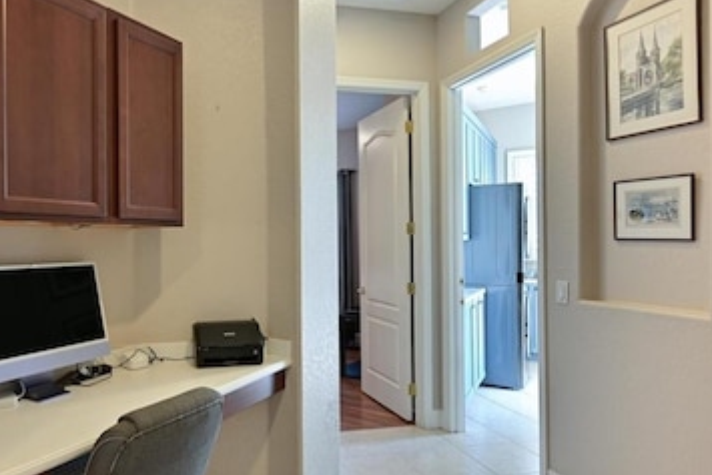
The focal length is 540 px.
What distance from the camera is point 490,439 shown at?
12.4 feet

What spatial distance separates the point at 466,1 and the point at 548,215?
1.57 m

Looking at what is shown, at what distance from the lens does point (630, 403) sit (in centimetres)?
257

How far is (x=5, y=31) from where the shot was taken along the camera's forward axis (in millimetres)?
1395

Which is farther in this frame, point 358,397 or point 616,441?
point 358,397

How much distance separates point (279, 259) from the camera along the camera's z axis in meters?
2.40

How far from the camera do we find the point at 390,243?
4.06m

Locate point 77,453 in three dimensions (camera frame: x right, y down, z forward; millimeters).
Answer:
(-744, 578, 1306)

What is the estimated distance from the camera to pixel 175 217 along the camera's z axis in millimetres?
2095

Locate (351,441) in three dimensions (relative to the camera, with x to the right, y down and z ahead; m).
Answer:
(-0.06, 1.35, 3.58)

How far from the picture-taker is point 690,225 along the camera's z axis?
2.40 m

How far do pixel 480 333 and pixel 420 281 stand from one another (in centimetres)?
140

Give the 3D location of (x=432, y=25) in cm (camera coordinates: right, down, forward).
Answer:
(48, -147, 392)

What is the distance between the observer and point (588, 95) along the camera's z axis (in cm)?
282

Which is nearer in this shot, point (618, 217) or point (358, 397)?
point (618, 217)

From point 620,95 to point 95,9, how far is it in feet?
7.46

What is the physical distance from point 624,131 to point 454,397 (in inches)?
80.5

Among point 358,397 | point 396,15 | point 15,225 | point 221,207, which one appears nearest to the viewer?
point 15,225

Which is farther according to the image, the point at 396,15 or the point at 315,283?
the point at 396,15

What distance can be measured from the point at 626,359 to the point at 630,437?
0.33 meters

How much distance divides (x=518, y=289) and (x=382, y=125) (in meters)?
2.00

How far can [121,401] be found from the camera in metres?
1.69

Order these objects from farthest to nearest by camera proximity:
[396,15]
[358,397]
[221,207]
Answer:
[358,397] → [396,15] → [221,207]
